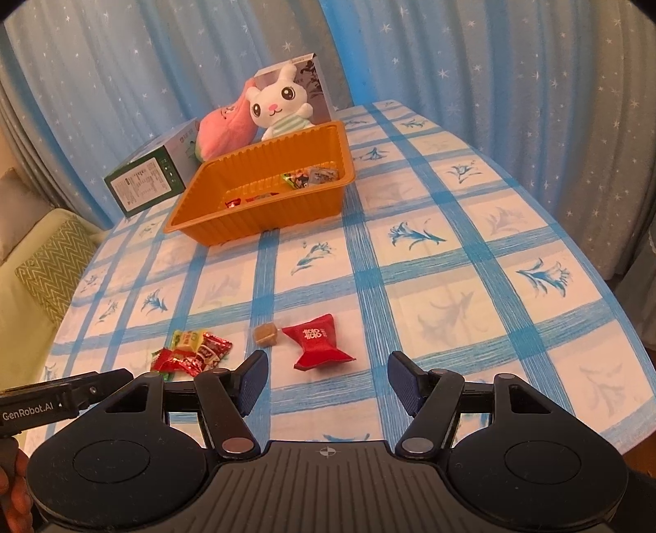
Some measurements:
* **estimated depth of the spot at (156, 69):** 27.6 in
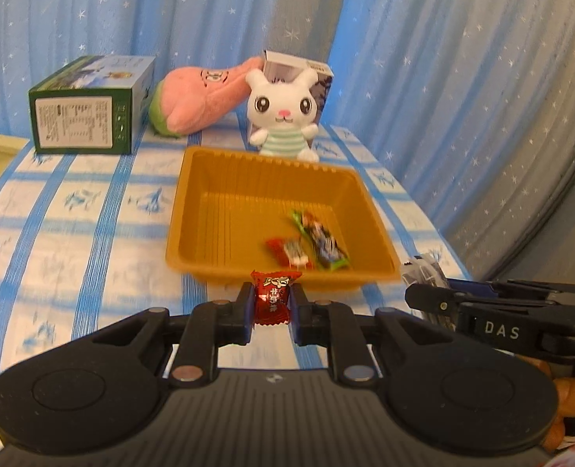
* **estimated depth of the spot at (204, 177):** 16.3 in
